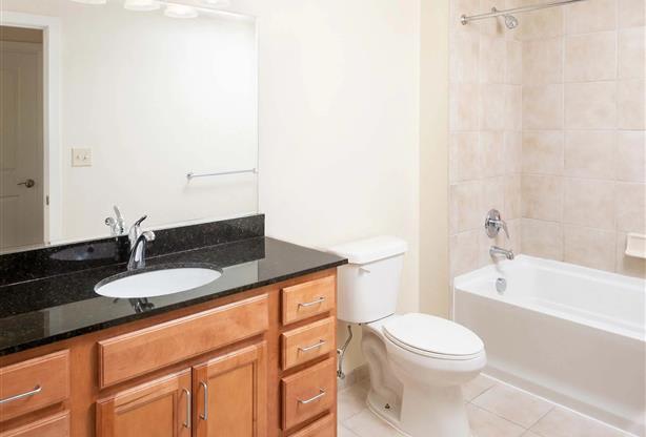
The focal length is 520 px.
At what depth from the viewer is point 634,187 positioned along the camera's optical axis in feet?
9.71

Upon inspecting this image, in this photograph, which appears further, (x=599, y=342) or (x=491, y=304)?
(x=491, y=304)

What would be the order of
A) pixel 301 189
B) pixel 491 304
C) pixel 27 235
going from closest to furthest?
pixel 27 235, pixel 301 189, pixel 491 304

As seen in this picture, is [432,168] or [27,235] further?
[432,168]

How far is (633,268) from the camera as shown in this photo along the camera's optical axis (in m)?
2.99

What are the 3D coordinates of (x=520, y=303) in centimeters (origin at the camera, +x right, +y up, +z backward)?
(105, -45, -277)

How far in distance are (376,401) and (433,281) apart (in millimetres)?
794

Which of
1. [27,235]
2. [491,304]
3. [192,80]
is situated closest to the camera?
[27,235]

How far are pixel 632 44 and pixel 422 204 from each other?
1456 mm

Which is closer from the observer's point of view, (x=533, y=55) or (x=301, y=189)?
(x=301, y=189)

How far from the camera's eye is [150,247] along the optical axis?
6.26 ft

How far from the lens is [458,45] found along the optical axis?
9.34ft

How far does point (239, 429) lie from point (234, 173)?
1007 mm

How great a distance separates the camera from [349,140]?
8.54 ft

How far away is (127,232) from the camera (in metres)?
1.85

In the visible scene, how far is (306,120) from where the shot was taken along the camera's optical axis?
2402 millimetres

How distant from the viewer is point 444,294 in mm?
3004

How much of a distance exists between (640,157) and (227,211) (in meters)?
2.33

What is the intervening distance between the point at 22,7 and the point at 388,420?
2193 millimetres

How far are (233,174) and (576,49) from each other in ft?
7.52

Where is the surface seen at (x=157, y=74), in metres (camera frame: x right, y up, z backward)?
(-0.61, 0.53, -1.92)

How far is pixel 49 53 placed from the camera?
167cm

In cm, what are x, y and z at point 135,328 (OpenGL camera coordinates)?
(-49, -29, -135)
